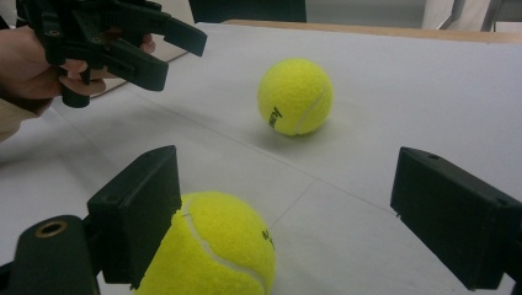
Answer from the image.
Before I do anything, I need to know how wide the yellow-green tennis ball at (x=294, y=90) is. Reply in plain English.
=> To fit around the yellow-green tennis ball at (x=294, y=90), the fingers should spread 2.5 in.
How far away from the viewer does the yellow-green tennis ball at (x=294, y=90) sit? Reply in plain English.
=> From the lens, the yellow-green tennis ball at (x=294, y=90) is about 8.2 in away.
